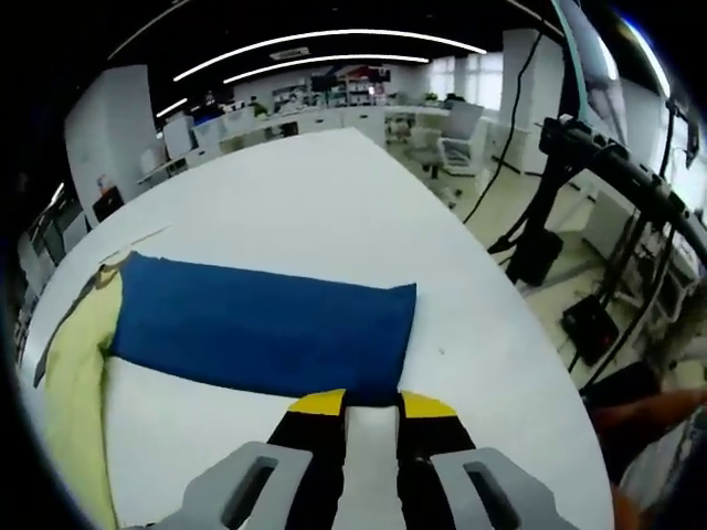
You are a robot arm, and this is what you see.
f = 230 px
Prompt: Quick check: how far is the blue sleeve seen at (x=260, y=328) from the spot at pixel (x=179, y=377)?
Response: about 8.7cm

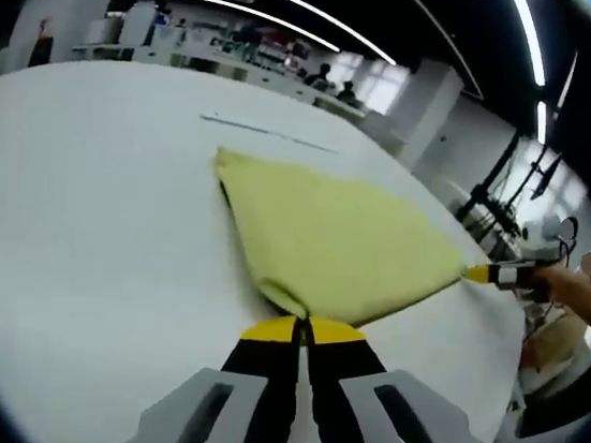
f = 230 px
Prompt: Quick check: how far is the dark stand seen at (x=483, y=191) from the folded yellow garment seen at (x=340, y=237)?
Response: about 84.9cm

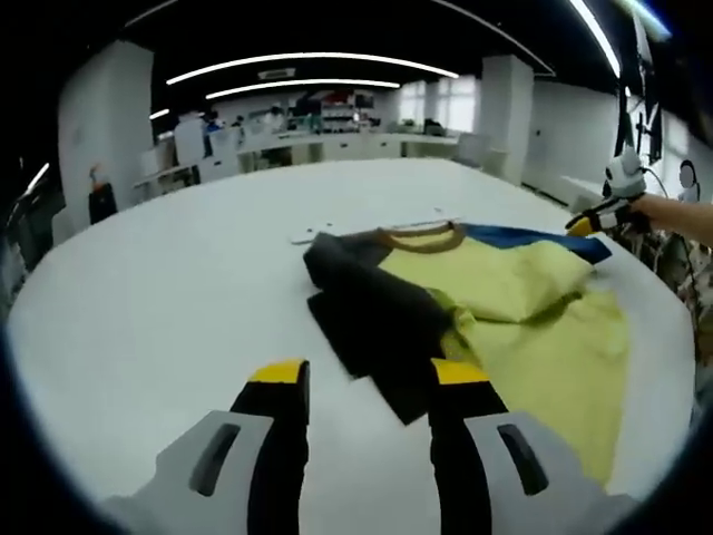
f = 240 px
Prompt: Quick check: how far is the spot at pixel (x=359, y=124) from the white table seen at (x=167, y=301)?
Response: about 560.3cm

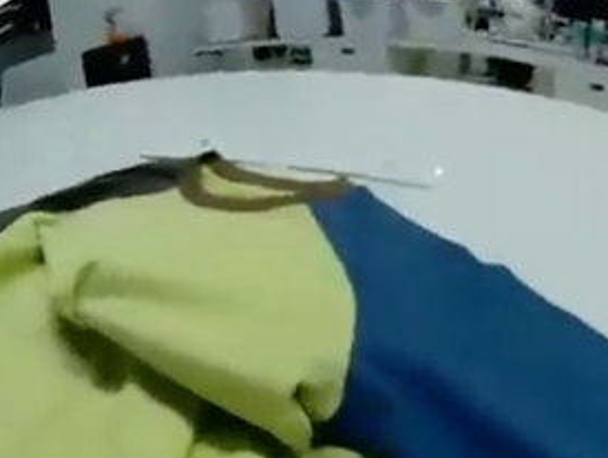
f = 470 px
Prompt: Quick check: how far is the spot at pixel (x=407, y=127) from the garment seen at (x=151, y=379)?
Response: about 42.2cm

